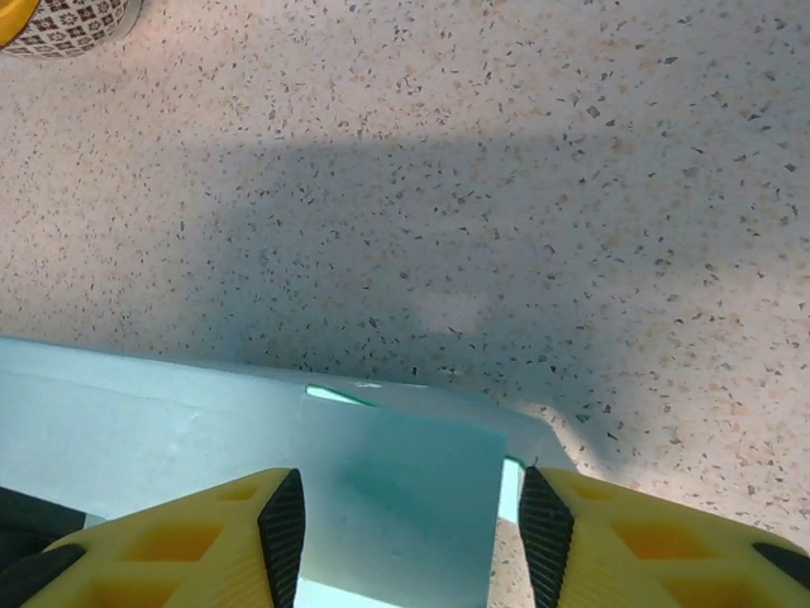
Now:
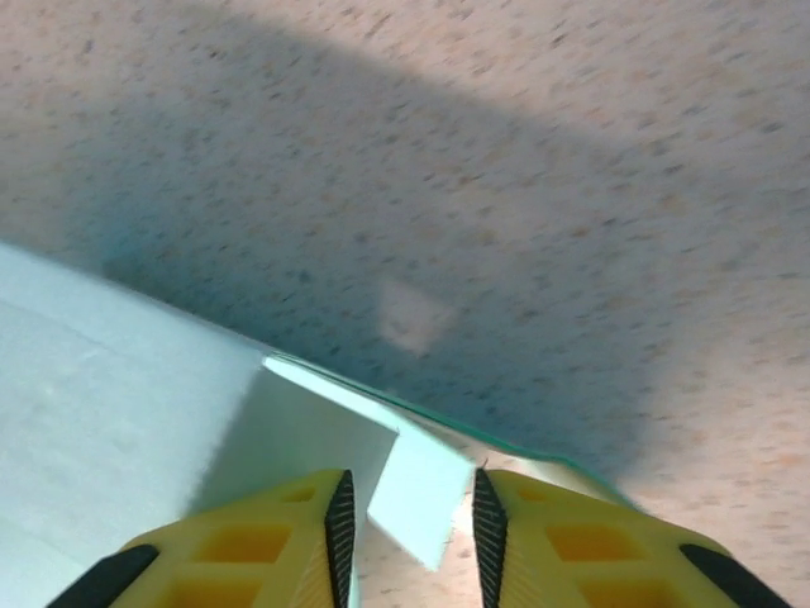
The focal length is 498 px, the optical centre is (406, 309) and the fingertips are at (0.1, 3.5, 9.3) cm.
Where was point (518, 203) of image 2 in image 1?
[507, 198]
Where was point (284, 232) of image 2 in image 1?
[347, 295]
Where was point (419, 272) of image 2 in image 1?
[455, 282]
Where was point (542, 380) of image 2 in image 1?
[583, 327]
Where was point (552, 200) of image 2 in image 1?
[531, 185]
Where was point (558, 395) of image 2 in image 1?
[601, 334]
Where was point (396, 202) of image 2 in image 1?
[419, 237]
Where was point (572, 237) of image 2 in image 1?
[558, 205]
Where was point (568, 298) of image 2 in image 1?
[576, 251]
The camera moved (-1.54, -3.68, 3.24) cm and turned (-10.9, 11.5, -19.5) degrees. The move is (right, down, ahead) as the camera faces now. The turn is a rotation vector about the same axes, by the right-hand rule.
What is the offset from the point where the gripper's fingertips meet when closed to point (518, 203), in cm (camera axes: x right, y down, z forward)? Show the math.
Match in image 1: (507, 198)
Lens distortion: small
Corrected for the turn = (507, 198) rotated by (10.9, -11.5, 19.5) degrees = (458, 125)
Disparity in y = 125 − 203 = -78 px
Pixels from centre = 125 − 309 = -184 px
Depth = (focal length × move down − pixels from centre × move ahead) ÷ disparity = (498 × (-3.68) − (-184) × 3.24) ÷ (-78) = (-1832.64 − (-596.16)) ÷ (-78) = -1236.48 ÷ (-78) = 15.9 cm
Right of the camera = (x − centre x) × depth ÷ focal length = (518 − 406) × 15.9 ÷ 498 = 3.6 cm
Down from the camera = (y − centre y) × depth ÷ focal length = (203 − 309) × 15.9 ÷ 498 = -3.4 cm
From the fingertips = (right, down, depth) − fingertips = (3.6, -3.4, 15.9) − (0.1, 3.5, 9.3) = (3.5, -6.9, 6.6) cm
If I closed now, would that point be between the fingertips? no
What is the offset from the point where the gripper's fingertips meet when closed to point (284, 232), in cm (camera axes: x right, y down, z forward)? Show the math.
Match in image 1: (347, 295)
Lens distortion: small
Corrected for the turn = (347, 295) rotated by (10.9, -11.5, 19.5) degrees = (266, 159)
Disparity in y = 159 − 232 = -73 px
Pixels from centre = 159 − 309 = -150 px
Depth = (focal length × move down − pixels from centre × move ahead) ÷ disparity = (498 × (-3.68) − (-150) × 3.24) ÷ (-73) = (-1832.64 − (-486)) ÷ (-73) = -1346.64 ÷ (-73) = 18.4 cm
Right of the camera = (x − centre x) × depth ÷ focal length = (284 − 406) × 18.4 ÷ 498 = -4.5 cm
Down from the camera = (y − centre y) × depth ÷ focal length = (232 − 309) × 18.4 ÷ 498 = -2.8 cm
From the fingertips = (right, down, depth) − fingertips = (-4.5, -2.8, 18.4) − (0.1, 3.5, 9.3) = (-4.6, -6.3, 9.1) cm
If I closed now, would that point be between the fingertips? no
